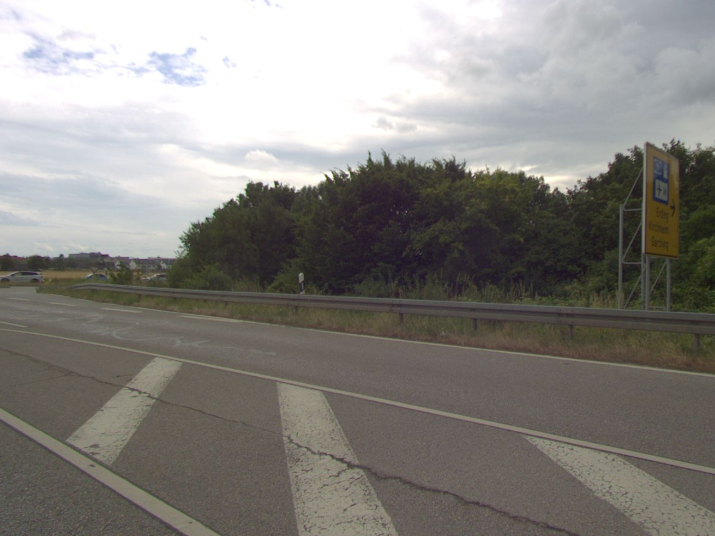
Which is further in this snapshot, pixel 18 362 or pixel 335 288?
pixel 335 288

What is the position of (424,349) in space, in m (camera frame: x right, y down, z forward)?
(1.20, 1.41, 9.65)

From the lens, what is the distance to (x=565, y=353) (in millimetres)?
8641

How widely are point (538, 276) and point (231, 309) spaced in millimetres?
10673

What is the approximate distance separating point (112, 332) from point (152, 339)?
204 cm

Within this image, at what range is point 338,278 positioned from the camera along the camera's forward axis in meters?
22.5

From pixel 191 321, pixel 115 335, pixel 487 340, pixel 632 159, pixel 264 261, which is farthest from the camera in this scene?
pixel 264 261

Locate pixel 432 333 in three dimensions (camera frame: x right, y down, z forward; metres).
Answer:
(1.54, 1.31, 11.07)

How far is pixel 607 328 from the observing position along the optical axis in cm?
916

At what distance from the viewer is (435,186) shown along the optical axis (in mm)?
23288

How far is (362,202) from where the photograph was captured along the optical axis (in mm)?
24089

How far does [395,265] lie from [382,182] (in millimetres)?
3519

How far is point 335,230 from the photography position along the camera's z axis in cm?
2325

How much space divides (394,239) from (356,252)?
3.48m

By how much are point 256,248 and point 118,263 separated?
29.1 feet

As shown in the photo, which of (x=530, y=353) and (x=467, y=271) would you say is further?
(x=467, y=271)

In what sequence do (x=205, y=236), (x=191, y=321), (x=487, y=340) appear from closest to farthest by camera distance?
1. (x=487, y=340)
2. (x=191, y=321)
3. (x=205, y=236)

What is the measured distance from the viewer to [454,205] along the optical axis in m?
21.9

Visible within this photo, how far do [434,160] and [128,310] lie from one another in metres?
15.8

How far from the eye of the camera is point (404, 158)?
88.7 ft

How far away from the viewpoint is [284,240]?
35.2 meters

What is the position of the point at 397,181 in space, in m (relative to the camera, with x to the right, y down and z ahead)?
(1.73, -3.58, 22.98)

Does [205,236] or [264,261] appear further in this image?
[264,261]
